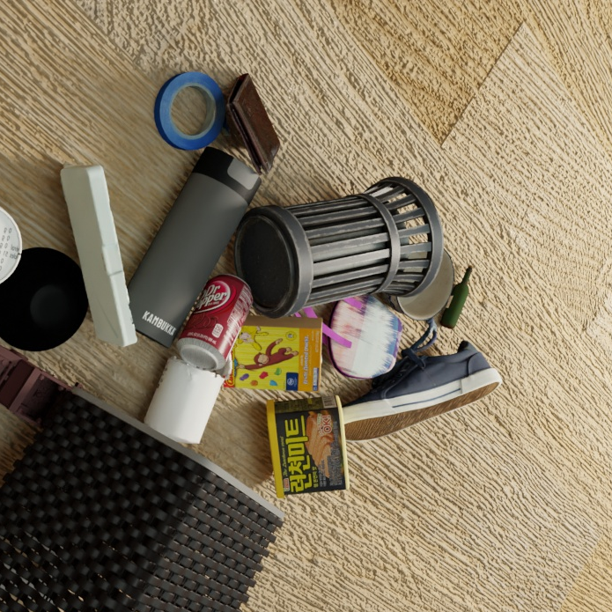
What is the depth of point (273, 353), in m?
1.038
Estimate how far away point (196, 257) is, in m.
0.947
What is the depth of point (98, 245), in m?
0.877
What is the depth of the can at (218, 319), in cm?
98.7
